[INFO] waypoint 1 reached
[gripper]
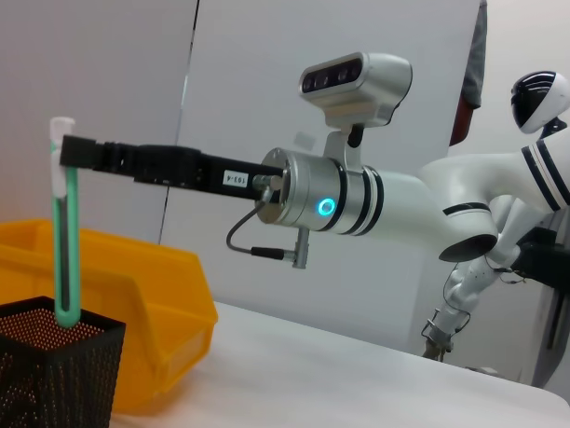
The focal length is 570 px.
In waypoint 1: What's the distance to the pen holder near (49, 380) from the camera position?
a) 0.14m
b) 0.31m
b
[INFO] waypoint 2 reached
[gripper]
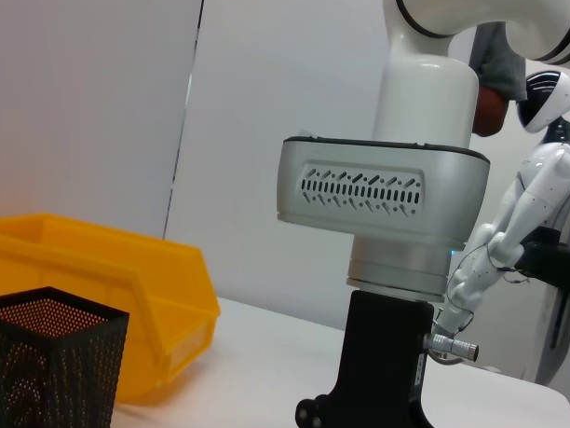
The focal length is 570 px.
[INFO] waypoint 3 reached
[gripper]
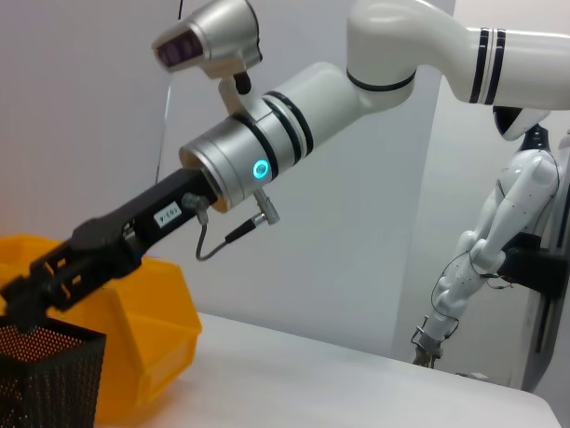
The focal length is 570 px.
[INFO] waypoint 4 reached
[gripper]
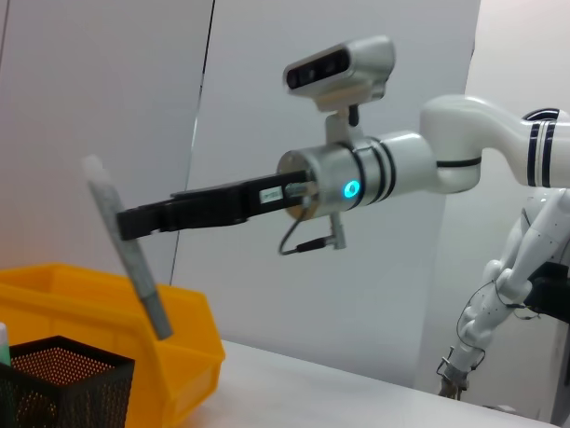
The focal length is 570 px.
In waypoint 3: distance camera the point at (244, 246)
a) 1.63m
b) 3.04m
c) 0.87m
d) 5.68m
c
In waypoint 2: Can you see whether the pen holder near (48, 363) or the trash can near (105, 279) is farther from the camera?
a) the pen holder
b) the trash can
b
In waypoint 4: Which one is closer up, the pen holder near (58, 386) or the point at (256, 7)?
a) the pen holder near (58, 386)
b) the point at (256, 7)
a
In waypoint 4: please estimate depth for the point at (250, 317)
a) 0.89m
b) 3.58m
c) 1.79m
a
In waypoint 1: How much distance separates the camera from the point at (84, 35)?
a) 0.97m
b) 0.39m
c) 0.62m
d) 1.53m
c
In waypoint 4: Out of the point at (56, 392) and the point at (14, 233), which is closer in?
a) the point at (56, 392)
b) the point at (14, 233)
a
